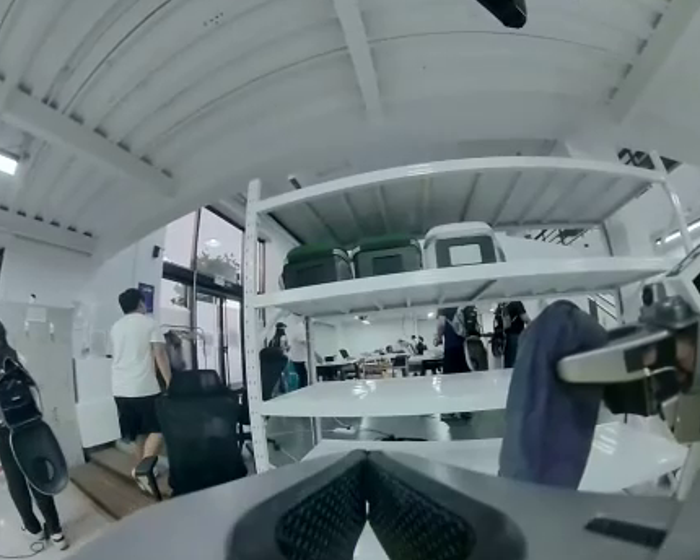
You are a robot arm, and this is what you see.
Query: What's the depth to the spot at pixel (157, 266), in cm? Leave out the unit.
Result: 358.4
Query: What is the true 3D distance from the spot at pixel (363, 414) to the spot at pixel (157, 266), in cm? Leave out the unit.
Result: 439.1
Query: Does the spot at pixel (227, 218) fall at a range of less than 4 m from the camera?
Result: No.
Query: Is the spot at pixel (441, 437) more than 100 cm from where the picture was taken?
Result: Yes.
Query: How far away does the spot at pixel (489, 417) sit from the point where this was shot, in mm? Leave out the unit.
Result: 2660
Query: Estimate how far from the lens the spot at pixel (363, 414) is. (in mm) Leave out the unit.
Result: 735
